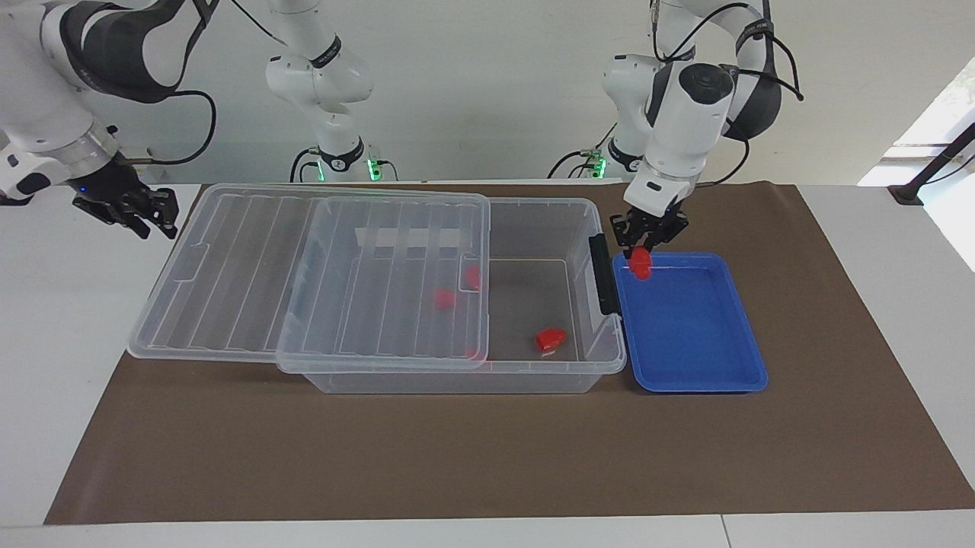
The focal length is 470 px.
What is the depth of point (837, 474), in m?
0.839
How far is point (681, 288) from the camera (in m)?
1.056
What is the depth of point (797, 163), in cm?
206.5
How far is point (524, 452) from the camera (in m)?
0.849
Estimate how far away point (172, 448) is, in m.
0.840
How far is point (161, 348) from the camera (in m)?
0.754
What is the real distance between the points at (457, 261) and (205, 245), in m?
0.476
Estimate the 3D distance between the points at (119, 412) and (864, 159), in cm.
272.5
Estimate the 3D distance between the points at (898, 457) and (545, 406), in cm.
65.2
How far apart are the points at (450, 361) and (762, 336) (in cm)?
68.3
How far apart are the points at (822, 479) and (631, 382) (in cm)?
35.8
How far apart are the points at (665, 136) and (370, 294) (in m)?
0.539
